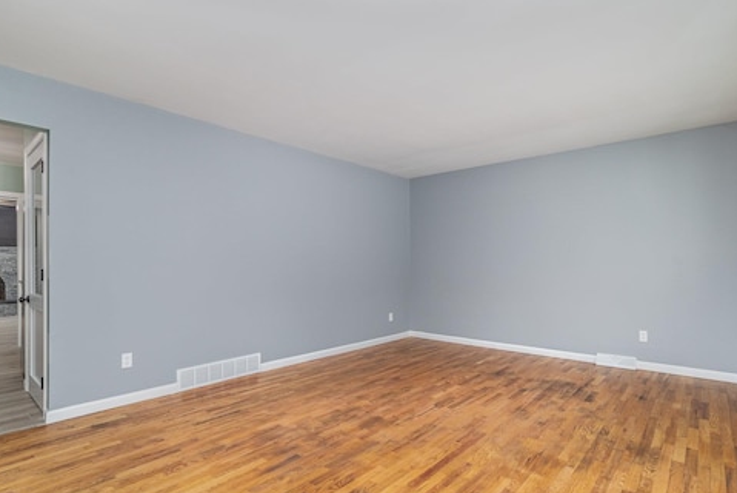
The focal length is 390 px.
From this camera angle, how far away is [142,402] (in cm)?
334

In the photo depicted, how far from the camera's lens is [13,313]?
889 cm

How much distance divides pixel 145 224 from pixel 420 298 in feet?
12.6

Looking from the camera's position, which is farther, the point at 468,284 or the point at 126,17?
the point at 468,284

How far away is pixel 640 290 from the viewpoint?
3967 millimetres

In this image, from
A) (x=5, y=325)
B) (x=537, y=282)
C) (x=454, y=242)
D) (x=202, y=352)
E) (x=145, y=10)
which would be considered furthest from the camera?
(x=5, y=325)

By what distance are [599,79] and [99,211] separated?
3957mm

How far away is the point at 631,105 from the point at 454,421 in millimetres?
3002

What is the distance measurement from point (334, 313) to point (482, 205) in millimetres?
2506

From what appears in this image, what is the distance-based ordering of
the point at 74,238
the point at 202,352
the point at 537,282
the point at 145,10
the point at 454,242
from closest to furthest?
the point at 145,10
the point at 74,238
the point at 202,352
the point at 537,282
the point at 454,242

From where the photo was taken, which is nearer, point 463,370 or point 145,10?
point 145,10

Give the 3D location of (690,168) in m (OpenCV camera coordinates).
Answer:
(3.27, -0.78, 3.73)

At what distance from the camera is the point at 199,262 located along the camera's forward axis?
12.6 feet

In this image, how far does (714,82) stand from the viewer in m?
2.76

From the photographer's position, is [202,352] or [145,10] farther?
[202,352]

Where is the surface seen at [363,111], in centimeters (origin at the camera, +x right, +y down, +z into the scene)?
(-2, -119, 358)

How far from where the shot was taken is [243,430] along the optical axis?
2727mm

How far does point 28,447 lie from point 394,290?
425 centimetres

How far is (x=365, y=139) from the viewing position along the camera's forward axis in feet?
14.3

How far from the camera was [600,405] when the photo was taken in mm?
2926

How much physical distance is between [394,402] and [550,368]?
1967 mm

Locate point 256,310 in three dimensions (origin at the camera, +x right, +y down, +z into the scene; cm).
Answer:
(-118, 70, 424)

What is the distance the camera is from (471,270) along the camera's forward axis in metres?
5.43
